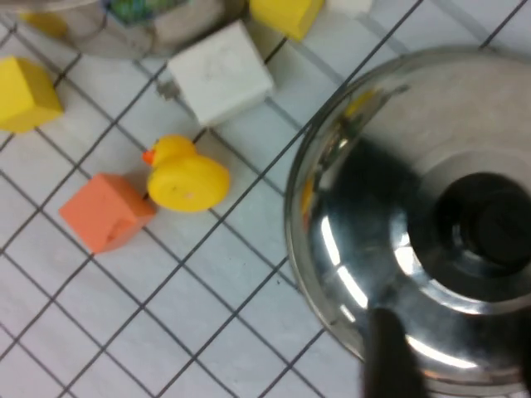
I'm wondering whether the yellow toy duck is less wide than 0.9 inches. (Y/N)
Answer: N
